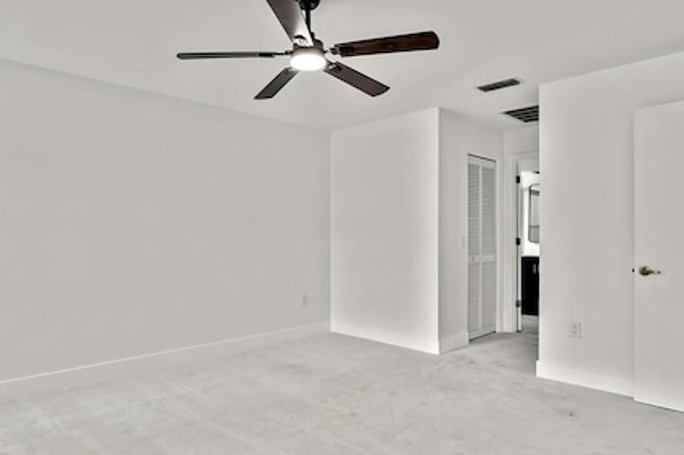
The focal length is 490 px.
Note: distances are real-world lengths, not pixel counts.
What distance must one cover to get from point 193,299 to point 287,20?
290 centimetres

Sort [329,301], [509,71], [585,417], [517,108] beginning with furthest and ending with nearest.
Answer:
[329,301] > [517,108] > [509,71] > [585,417]

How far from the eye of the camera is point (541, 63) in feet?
11.8

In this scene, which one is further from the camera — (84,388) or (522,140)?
(522,140)

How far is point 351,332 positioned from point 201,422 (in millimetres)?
2721

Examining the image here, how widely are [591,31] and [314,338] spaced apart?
365 centimetres

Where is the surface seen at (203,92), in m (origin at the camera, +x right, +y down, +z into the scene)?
(-1.19, -1.14, 4.04)

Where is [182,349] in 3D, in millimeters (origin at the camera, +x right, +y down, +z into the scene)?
(-1425, 1088, 4156)

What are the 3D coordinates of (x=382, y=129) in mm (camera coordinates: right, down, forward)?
(394, -1023, 5178)

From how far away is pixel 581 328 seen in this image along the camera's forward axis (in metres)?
3.84

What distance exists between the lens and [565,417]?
3.15 meters

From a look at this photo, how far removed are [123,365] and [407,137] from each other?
336cm

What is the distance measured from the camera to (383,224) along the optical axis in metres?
5.17

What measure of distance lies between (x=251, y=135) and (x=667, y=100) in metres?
3.34

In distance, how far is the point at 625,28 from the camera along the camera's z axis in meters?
3.05

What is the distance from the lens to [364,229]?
536cm

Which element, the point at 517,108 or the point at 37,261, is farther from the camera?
the point at 517,108

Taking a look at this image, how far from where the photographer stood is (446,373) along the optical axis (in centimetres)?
401

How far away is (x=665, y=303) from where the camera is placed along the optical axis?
3433 millimetres

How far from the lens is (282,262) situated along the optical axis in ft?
16.8

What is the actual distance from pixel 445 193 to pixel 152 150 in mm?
2735

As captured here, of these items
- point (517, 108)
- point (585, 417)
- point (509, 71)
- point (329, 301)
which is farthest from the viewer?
point (329, 301)

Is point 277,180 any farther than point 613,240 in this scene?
Yes
